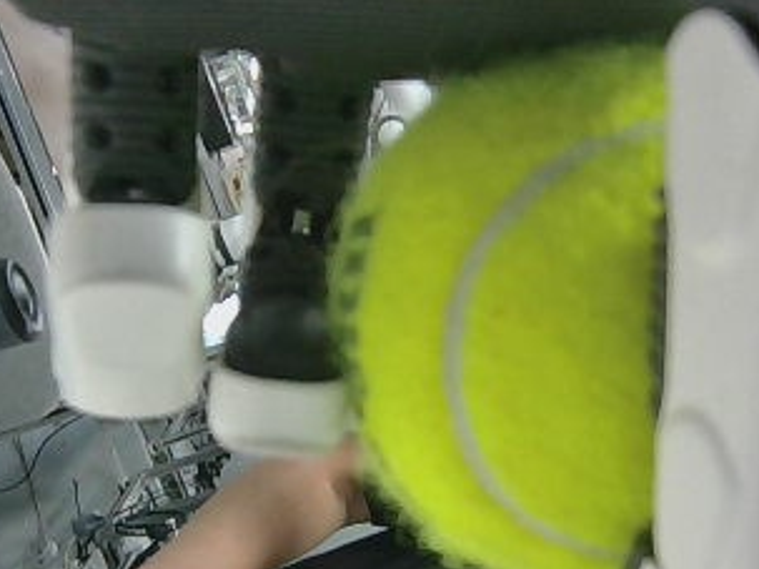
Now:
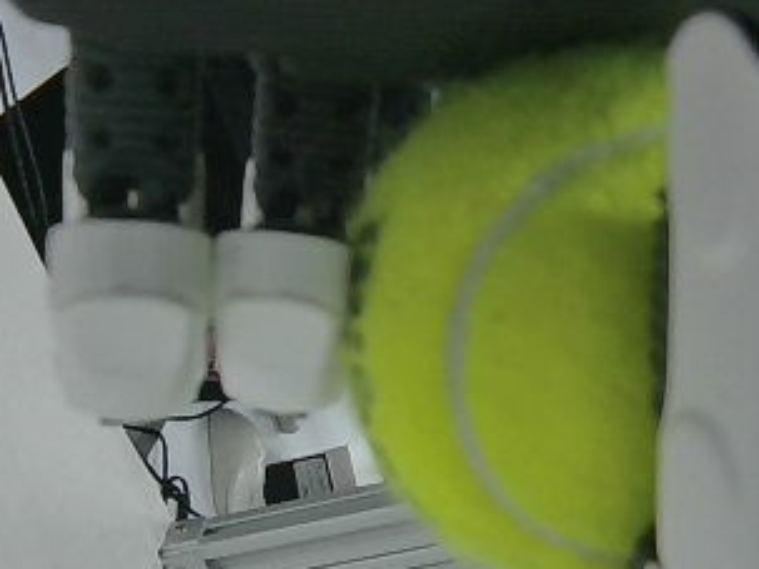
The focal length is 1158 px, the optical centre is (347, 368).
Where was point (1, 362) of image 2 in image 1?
out of view
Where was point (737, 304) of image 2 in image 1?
moved
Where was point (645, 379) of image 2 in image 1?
moved
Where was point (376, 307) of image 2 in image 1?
moved
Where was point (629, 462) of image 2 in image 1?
moved
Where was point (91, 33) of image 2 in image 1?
on the gripper
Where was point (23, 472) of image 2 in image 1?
out of view
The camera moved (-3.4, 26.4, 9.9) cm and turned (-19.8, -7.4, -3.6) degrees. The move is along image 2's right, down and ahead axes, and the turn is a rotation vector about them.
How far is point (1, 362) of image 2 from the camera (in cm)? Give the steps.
In image 1: out of view, so can't triangulate
Estimated depth ≈ 57.9 cm
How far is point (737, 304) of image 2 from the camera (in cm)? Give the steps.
In image 1: it moved, so can't triangulate
Estimated depth ≈ 8.4 cm
